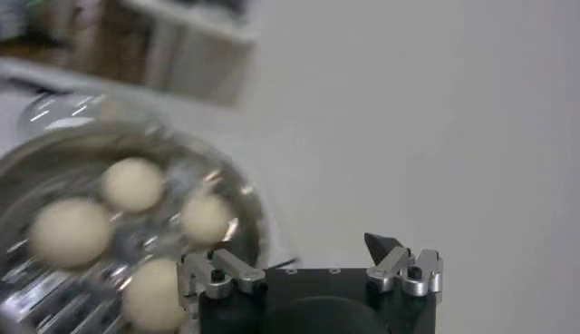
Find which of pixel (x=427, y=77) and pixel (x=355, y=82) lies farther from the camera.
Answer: pixel (x=355, y=82)
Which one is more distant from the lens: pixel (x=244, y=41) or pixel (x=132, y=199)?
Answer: pixel (x=244, y=41)
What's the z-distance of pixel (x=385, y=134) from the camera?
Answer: 48.2 cm
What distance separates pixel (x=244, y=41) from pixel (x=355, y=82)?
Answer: 47.6 cm
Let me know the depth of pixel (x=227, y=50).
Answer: 94.8 cm
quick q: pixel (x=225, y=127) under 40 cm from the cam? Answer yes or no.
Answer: no
